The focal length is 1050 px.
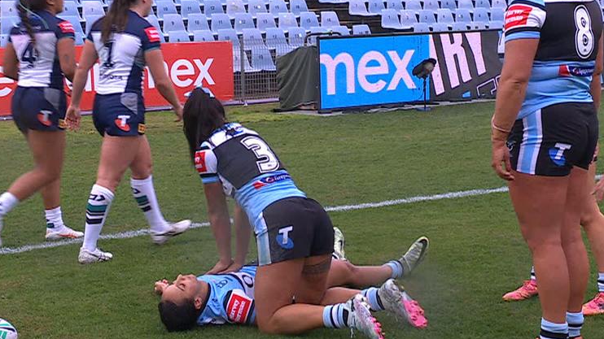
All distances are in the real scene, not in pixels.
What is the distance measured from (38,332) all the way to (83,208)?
3448mm

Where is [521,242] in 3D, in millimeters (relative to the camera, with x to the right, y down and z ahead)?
(1539, 515, 7276)

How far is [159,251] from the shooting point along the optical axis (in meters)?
7.30

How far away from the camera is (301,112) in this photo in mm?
15388

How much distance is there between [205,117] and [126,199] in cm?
401

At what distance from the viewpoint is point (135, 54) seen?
7.06 meters

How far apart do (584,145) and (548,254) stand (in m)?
0.52

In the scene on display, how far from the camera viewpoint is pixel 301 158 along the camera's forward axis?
37.1 ft

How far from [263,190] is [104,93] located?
88.8 inches

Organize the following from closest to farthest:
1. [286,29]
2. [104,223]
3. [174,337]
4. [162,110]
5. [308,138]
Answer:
[174,337]
[104,223]
[308,138]
[162,110]
[286,29]

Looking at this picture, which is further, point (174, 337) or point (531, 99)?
point (174, 337)

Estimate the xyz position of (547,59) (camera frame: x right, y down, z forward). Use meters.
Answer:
(1.08, -0.48, 4.54)

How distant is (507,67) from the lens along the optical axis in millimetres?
4380

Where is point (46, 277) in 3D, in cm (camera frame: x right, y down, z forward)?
(-159, 68, 665)

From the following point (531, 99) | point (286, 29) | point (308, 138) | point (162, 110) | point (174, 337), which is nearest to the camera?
point (531, 99)

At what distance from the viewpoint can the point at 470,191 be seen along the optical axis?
30.4ft

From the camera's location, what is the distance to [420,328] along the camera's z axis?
5.43 m

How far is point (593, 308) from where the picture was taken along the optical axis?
18.6ft

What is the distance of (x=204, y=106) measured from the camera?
5.47 meters

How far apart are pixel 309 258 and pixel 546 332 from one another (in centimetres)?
121

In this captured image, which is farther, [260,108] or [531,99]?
[260,108]

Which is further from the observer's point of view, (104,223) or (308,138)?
(308,138)

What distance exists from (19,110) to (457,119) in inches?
316
